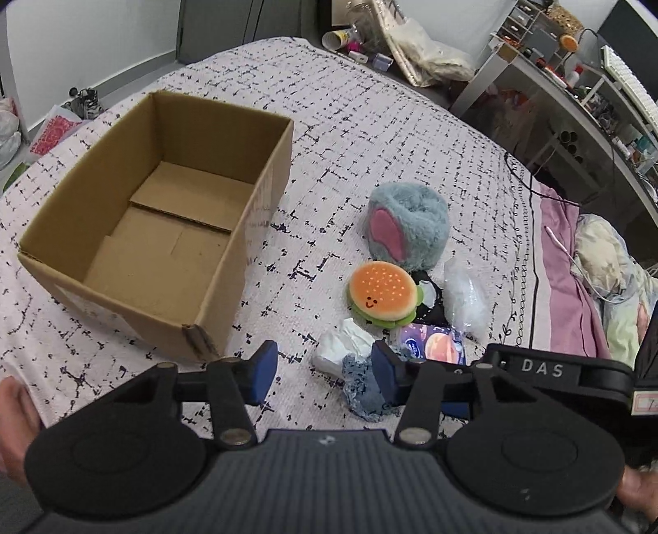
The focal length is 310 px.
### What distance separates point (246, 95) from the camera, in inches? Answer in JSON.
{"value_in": 15.8}

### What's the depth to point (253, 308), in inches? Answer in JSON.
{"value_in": 10.0}

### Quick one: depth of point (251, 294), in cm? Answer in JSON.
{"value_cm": 26.2}

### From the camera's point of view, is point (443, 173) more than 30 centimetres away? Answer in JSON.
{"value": true}

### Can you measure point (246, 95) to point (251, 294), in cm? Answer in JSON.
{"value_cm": 32.8}

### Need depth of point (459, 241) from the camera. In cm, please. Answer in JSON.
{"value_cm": 35.3}

